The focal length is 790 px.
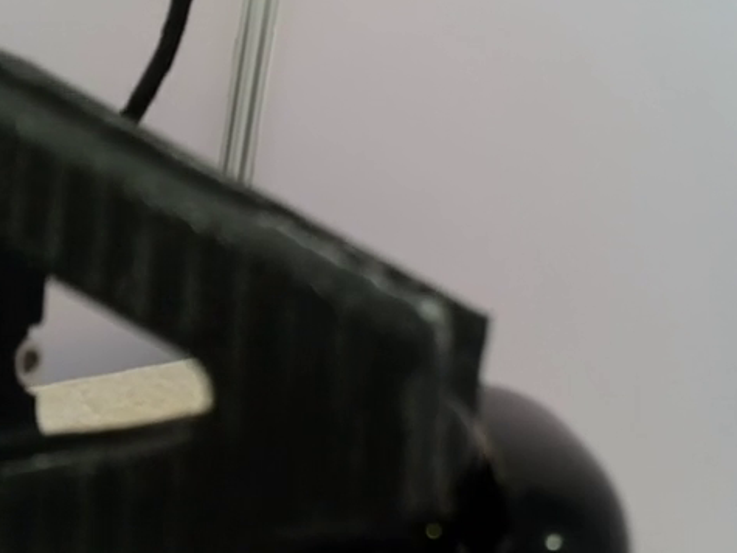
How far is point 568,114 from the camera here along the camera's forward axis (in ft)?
2.201

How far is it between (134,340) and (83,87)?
1.039ft

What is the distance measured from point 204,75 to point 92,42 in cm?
15.2

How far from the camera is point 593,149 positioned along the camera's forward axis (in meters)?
0.659

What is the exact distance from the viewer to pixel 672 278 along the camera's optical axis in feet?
2.035

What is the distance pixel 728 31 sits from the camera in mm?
571

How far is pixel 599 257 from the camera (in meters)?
0.663

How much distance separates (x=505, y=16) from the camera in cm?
70.3

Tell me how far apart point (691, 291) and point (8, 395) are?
0.596 m

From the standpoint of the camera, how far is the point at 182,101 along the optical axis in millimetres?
880

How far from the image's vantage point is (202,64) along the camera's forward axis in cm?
88.4

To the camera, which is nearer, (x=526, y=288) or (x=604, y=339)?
(x=604, y=339)

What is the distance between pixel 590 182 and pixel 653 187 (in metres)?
0.058

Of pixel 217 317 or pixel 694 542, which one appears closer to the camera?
pixel 217 317

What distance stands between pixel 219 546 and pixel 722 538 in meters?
0.655

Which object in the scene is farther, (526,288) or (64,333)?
(64,333)

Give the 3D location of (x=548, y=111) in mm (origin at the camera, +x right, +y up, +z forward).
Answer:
(159, 145, 683)

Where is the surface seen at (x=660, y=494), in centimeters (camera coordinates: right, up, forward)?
(24.7, -18.4, 63.9)

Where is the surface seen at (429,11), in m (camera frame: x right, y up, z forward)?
(0.061, 0.260, 0.759)

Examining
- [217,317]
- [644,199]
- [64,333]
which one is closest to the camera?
[217,317]

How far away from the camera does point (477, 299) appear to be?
2.465ft

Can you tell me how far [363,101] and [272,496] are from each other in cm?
79.8

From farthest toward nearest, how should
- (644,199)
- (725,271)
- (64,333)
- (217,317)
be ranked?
(64,333) > (644,199) > (725,271) > (217,317)
